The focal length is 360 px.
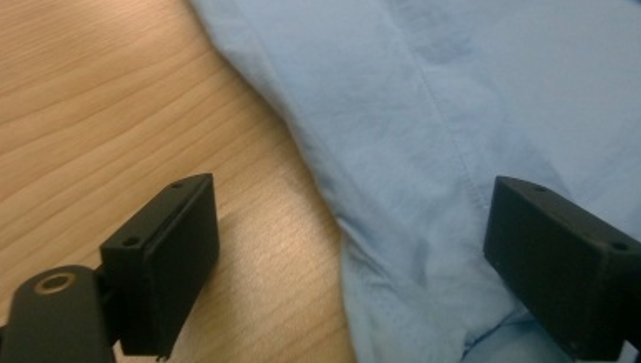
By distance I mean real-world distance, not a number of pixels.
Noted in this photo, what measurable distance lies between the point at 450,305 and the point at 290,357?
1.66 inches

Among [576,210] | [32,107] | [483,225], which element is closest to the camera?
[576,210]

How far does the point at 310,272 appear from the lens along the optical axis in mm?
102

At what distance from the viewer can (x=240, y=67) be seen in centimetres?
12.6

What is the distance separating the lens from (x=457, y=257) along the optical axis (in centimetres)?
9.1

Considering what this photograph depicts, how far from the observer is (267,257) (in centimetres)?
10.4

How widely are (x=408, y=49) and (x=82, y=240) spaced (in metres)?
0.124

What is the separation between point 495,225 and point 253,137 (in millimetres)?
79

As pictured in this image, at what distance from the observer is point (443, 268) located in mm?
89

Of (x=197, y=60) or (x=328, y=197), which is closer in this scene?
(x=328, y=197)

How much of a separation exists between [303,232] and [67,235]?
70 millimetres

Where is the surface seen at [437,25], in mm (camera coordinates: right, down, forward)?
(45, -60, 138)

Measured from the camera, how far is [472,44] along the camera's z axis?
0.136m

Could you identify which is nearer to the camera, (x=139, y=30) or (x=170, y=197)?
(x=170, y=197)

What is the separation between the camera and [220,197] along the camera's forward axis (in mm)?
113

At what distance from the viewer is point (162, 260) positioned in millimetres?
65

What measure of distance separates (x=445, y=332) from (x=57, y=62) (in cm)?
16.2

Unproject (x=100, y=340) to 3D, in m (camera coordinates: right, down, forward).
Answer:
(-0.030, 0.022, 0.049)

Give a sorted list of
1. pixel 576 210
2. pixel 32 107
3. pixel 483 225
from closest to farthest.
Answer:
pixel 576 210 < pixel 483 225 < pixel 32 107

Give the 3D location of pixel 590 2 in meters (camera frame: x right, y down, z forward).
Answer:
(0.117, -0.078, 0.156)

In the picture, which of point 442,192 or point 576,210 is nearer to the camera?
point 576,210

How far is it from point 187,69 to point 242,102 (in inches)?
1.09

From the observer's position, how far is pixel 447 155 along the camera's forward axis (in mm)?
103
